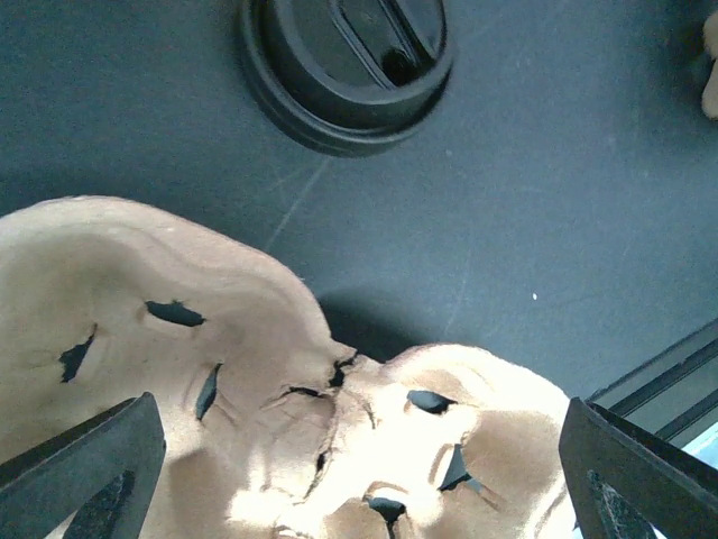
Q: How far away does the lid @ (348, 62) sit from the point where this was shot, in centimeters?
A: about 15.4 cm
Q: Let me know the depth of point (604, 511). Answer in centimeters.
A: about 8.0 cm
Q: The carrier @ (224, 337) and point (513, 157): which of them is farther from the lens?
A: point (513, 157)
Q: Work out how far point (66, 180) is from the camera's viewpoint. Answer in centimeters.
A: about 14.9 cm
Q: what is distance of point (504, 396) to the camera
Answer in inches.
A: about 6.3 in
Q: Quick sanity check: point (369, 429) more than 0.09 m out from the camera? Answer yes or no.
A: yes
